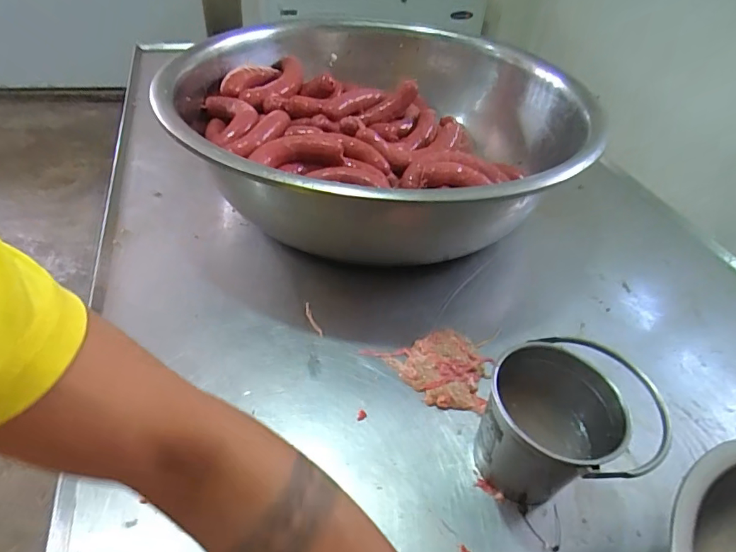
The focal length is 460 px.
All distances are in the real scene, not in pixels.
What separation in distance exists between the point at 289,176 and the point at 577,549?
52.3 cm

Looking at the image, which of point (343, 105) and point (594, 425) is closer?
point (594, 425)

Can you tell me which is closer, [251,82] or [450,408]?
[450,408]

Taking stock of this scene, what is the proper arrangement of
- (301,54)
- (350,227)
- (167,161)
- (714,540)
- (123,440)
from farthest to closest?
(301,54), (167,161), (350,227), (714,540), (123,440)

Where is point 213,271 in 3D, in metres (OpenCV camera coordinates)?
(-0.255, -0.007, 0.764)

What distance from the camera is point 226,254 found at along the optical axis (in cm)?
78.8

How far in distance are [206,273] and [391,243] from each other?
1.016ft

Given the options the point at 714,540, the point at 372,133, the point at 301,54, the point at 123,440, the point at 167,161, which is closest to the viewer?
the point at 123,440

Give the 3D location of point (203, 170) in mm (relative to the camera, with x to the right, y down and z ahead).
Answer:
(-312, -200, 877)

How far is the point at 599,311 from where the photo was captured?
2.428 ft

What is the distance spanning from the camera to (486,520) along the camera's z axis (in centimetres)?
50.3

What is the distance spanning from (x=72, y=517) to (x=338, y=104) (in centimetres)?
75.8

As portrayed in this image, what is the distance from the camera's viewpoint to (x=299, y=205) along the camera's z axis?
2.297 ft

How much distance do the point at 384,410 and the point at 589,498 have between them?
25.4cm

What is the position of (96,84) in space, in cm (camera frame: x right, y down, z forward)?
(-133.0, -93.6, 226.0)

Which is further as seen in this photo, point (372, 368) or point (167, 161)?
point (167, 161)

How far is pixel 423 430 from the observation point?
0.571 meters

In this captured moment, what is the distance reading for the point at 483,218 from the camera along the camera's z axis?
67.5cm

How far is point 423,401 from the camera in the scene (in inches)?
23.59

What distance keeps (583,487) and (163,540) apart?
46.1 cm

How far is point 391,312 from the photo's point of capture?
2.386 ft

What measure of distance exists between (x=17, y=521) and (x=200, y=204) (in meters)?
0.999

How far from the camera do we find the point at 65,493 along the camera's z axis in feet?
1.562
